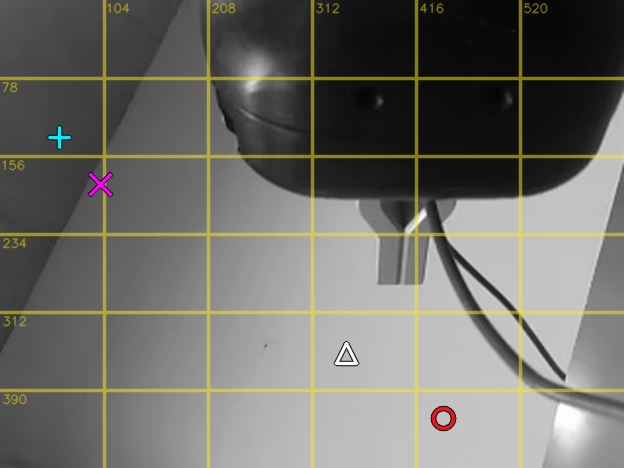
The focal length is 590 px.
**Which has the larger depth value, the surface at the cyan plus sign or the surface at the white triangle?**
The surface at the cyan plus sign

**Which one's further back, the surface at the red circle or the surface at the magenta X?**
The surface at the magenta X

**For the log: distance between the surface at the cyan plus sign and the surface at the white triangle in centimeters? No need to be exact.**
151 cm

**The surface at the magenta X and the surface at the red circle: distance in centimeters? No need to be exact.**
165 cm

